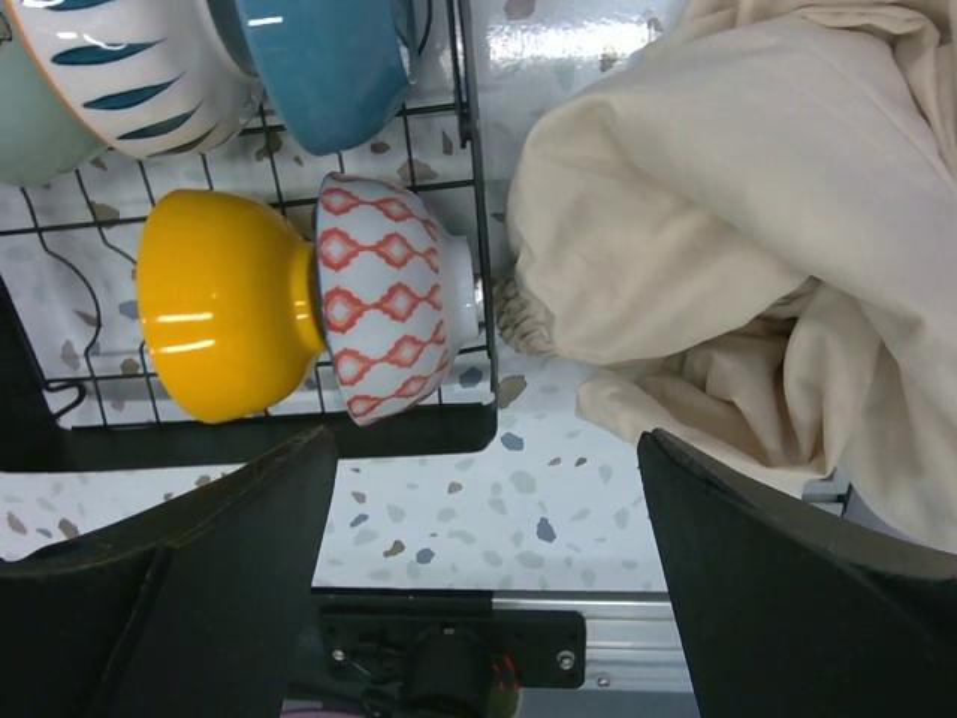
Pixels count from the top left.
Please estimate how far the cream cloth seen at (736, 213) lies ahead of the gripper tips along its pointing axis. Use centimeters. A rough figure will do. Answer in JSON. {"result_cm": 9}
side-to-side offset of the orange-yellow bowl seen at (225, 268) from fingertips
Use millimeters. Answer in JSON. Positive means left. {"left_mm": 107}
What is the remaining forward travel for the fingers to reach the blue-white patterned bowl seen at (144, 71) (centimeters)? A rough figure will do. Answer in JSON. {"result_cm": 13}
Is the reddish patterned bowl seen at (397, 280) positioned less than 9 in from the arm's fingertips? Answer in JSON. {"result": true}
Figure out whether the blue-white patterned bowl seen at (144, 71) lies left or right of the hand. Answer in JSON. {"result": "left"}
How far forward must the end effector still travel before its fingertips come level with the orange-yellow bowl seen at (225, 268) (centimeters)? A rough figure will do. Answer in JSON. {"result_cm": 10}
